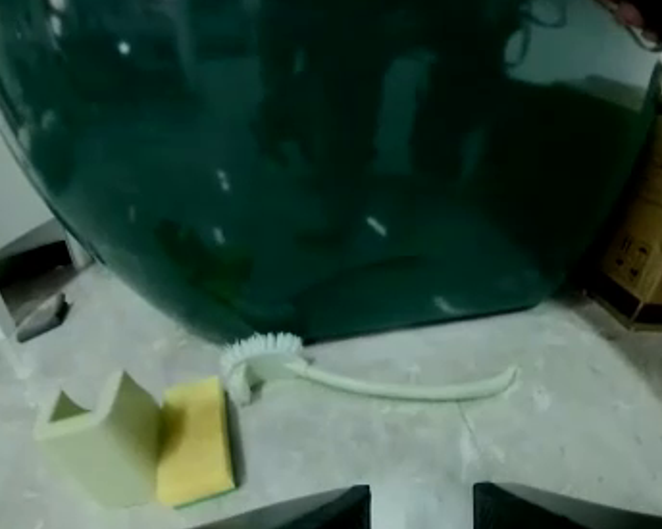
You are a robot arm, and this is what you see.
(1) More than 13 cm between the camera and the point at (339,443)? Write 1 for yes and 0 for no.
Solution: 1
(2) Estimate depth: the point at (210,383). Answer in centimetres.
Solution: 33.3
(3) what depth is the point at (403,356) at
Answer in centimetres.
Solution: 38.4
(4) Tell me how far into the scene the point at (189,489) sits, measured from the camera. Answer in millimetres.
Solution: 213
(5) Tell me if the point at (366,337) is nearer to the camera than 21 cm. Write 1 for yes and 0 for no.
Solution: 0
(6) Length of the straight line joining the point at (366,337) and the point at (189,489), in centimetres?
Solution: 30.3
